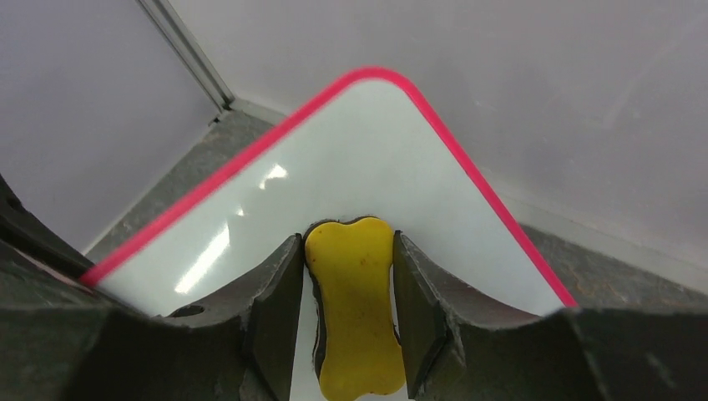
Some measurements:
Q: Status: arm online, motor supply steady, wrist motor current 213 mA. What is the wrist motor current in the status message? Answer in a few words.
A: 213 mA
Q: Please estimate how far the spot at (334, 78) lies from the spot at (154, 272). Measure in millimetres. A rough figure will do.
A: 313 millimetres
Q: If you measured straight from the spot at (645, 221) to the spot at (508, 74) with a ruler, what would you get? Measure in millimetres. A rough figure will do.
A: 170 millimetres
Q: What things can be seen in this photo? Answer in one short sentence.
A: A black gripper, a yellow bone-shaped eraser, a white board with a pinkish-red edge, pale walls and a grey floor are in view.
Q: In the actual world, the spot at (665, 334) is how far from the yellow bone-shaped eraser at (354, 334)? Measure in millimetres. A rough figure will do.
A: 119 millimetres
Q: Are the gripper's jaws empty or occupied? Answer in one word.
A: Occupied
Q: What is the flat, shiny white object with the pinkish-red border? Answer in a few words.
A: a whiteboard
